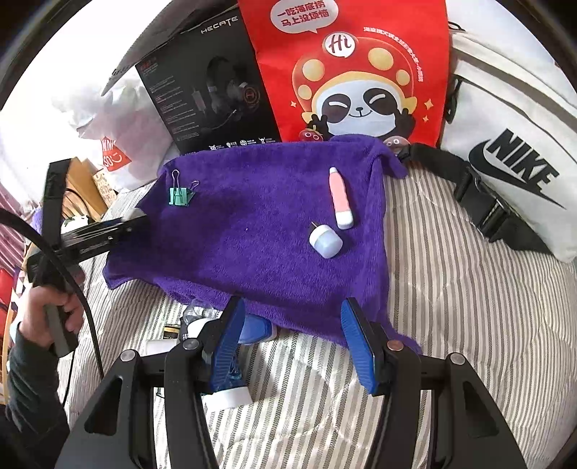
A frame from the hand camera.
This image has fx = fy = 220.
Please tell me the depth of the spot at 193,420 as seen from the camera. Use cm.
The depth is 4.1 centimetres.
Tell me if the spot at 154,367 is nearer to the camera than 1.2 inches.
Nope.
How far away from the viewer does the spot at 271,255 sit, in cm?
The spot at 271,255 sits about 21.5 centimetres away.
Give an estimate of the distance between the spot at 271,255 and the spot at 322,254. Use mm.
Just about 51 millimetres.
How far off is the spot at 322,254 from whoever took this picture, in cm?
Roughly 19.4 centimetres from the viewpoint.
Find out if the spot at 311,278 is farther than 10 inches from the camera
Nope.
